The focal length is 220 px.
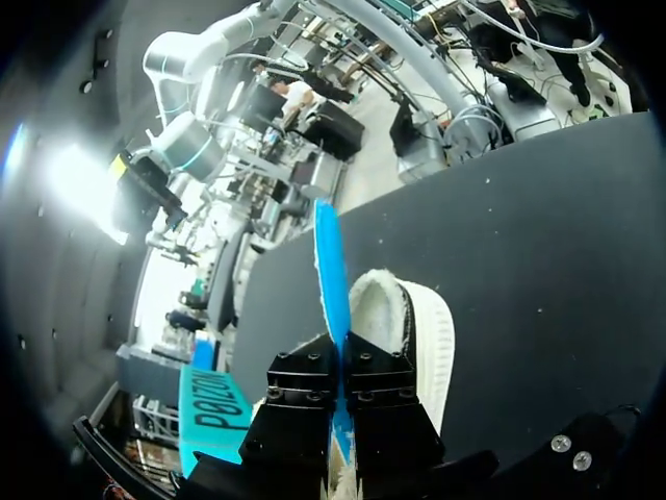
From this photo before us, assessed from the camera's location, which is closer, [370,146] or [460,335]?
[460,335]

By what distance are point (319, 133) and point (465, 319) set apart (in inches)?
82.82

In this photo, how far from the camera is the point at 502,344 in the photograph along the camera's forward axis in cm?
10.4

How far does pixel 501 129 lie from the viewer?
61.2 centimetres

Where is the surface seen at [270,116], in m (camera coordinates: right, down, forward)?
(-0.672, -1.366, 1.761)

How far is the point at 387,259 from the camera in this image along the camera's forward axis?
0.718 feet

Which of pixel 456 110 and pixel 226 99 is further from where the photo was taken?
pixel 226 99

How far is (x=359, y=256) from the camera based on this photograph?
0.26 m

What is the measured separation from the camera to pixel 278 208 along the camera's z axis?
319.1 cm

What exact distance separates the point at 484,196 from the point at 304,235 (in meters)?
0.33

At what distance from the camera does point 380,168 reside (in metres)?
1.59

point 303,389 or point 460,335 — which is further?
point 460,335

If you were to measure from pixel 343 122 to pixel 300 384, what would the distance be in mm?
2227

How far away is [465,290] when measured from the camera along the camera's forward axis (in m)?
0.14

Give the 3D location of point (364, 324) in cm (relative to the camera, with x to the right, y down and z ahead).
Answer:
(1.7, 4.4, 13.5)

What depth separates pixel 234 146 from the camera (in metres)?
1.66

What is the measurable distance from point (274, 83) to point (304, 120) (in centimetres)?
62.3
